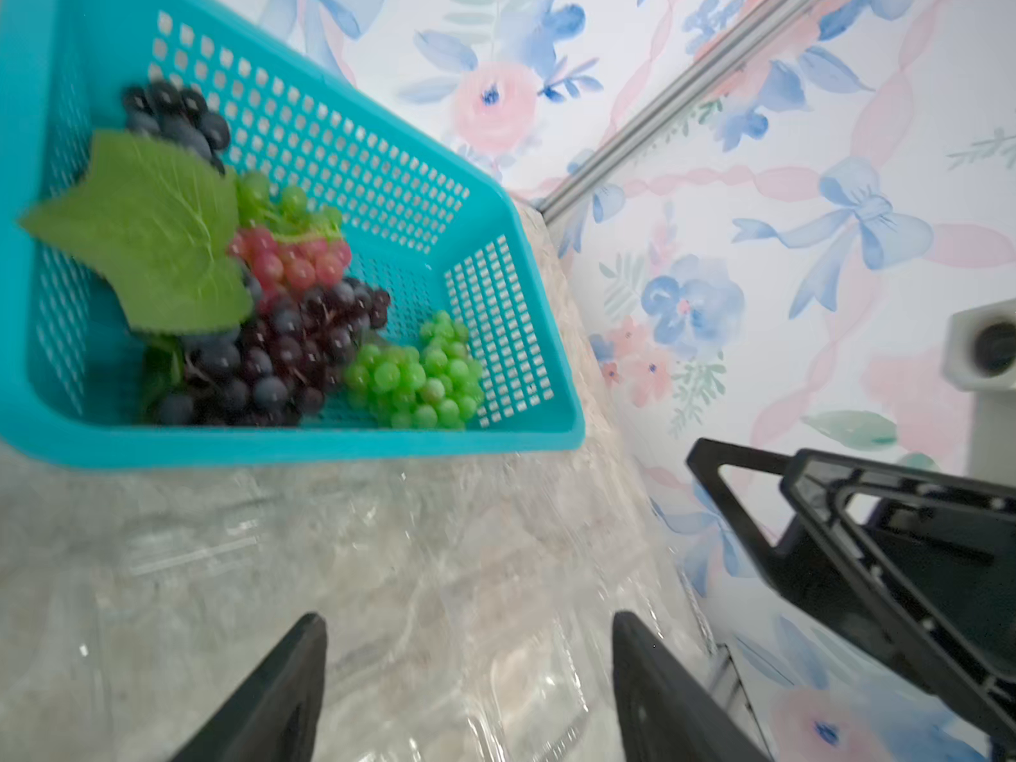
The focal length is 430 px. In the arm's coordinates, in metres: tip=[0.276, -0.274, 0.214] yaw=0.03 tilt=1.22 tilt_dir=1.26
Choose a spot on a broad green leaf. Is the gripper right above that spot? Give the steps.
Broad green leaf: pixel (158, 231)
Going straight down, the gripper lands at: (206, 675)
Offset right in the image ≈ -0.093 m
Offset up in the image ≈ 0.135 m
Image right, in the arm's axes = (cos(yaw), sin(yaw)) = (cos(0.03), sin(0.03)) = (1.000, 0.030)
Image up, in the arm's axes = (-sin(yaw), cos(yaw)) = (-0.030, 1.000)
Move = offset right · image right + offset up · image up = -0.093 · (1.000, 0.030) + 0.135 · (-0.030, 1.000) = (-0.097, 0.132) m
New position = tip + move = (0.276, -0.274) + (-0.097, 0.132) = (0.179, -0.142) m
Distance to move = √((-0.097)² + 0.132²) = 0.164 m
Lined up (within 0.02 m)? 0.164 ≥ 0.02, so no
